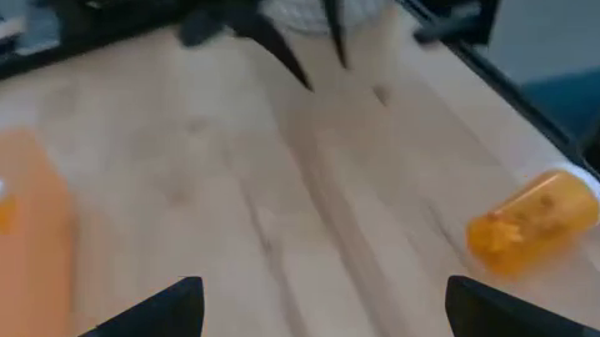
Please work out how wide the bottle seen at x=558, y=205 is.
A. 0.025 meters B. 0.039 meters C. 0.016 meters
B. 0.039 meters
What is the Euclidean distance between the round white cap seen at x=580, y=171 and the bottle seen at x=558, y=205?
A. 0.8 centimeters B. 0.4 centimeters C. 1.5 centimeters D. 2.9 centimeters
D. 2.9 centimeters
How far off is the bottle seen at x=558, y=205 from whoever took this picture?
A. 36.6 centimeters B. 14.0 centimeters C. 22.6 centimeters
C. 22.6 centimeters
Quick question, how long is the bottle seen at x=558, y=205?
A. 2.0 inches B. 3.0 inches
B. 3.0 inches
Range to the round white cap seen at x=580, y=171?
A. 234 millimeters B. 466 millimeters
A. 234 millimeters
